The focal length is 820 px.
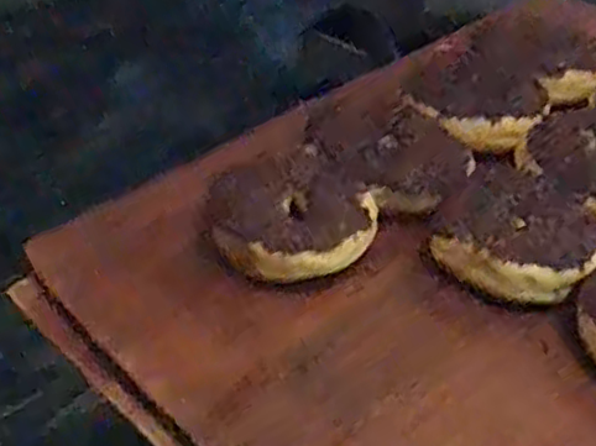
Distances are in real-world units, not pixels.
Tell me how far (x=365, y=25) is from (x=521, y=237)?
790 millimetres

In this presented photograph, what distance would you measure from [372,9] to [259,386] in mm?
863

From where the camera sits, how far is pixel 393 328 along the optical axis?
0.437 meters

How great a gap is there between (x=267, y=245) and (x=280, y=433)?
9.8 cm

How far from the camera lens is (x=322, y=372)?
0.413 m

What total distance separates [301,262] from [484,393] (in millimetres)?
113

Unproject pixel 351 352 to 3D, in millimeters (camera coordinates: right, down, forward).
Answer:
(27, 67, 423)

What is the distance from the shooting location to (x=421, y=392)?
0.409 metres

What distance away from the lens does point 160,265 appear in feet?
1.482

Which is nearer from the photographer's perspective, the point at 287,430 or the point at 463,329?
the point at 287,430

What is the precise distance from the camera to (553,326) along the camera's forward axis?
1.451 feet

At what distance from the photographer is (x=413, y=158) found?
1.661 ft

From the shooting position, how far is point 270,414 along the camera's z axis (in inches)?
15.44

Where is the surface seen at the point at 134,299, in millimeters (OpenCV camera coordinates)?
(-88, 41, 438)

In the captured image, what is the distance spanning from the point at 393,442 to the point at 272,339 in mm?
80

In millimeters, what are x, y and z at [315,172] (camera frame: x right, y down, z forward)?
(10, -30, 479)

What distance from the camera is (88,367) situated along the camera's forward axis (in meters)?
0.416

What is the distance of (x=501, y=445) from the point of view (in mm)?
385

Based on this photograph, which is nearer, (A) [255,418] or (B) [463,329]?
(A) [255,418]
